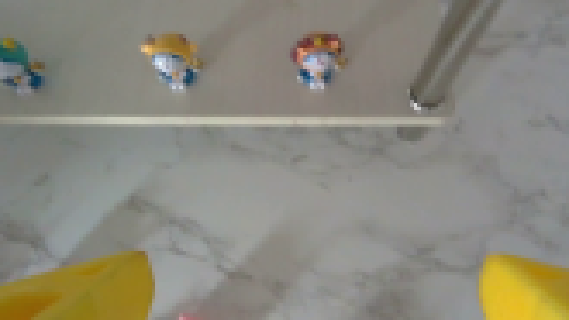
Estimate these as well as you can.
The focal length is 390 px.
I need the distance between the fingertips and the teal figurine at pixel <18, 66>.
29.3 cm

